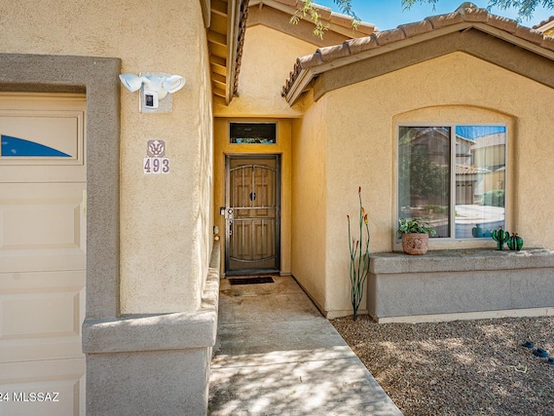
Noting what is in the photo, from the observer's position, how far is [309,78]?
6308 mm

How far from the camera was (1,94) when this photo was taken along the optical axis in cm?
329

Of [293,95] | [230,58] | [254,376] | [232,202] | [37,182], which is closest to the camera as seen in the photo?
[37,182]

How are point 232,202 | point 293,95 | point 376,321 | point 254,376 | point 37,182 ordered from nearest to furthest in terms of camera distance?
point 37,182 → point 254,376 → point 376,321 → point 293,95 → point 232,202

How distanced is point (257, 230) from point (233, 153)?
6.40 feet

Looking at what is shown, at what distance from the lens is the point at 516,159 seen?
6.60 metres

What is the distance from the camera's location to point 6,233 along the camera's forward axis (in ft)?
11.0

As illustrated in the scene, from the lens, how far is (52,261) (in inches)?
133

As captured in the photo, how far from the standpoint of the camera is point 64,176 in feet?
11.1

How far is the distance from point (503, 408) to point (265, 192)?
663 centimetres

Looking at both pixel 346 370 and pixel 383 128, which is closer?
pixel 346 370

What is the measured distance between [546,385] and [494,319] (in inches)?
85.1

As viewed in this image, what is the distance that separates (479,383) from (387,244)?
2587 millimetres

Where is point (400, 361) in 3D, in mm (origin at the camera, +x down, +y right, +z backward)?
(1864, 1500, -4675)

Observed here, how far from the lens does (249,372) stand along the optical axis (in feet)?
14.3

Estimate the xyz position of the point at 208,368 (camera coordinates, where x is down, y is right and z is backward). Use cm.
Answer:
(160, -68, -387)

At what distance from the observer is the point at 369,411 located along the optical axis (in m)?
3.59

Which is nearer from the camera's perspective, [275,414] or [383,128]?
[275,414]

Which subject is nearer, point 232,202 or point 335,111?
point 335,111

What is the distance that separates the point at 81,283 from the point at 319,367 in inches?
107

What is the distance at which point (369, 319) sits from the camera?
20.2 feet

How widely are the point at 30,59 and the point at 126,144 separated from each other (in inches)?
37.4

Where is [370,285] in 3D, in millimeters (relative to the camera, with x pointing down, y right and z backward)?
(1239, 1489, -6144)
